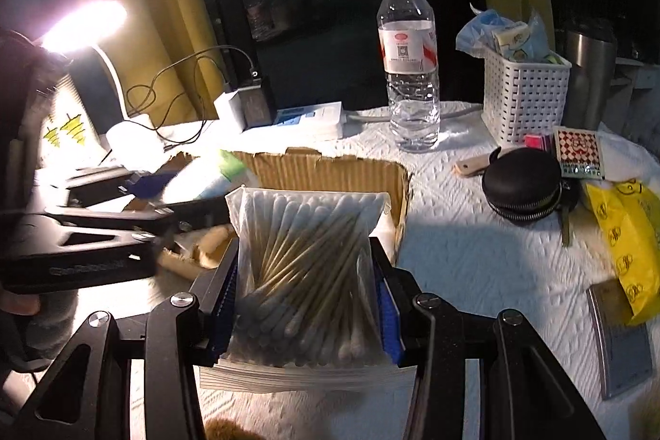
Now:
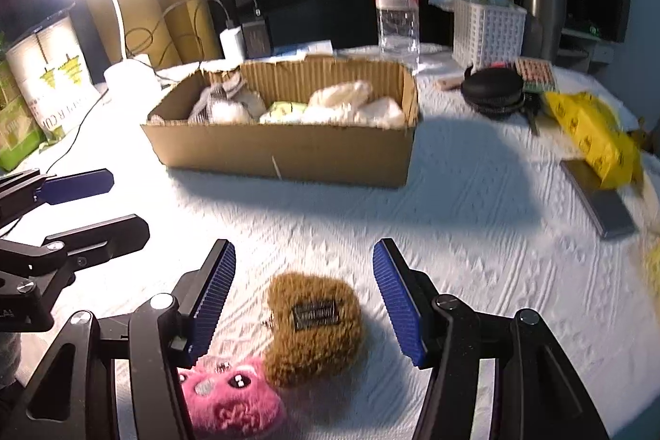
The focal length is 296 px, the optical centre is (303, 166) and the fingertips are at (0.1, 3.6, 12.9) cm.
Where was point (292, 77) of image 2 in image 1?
[274, 172]
